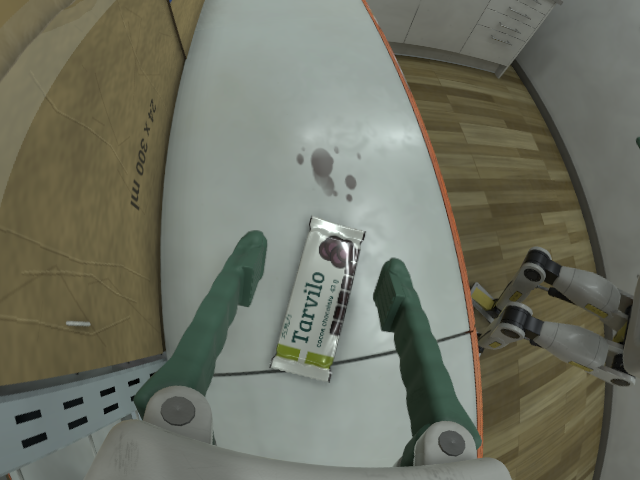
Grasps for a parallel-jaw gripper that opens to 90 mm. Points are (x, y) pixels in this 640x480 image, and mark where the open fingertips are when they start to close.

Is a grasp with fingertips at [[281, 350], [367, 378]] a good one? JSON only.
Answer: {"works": false, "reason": "finger_hits_object"}

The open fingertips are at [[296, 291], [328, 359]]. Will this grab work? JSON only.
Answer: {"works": false, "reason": "too_narrow"}

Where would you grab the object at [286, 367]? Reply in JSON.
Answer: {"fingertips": [[278, 287], [359, 308]]}

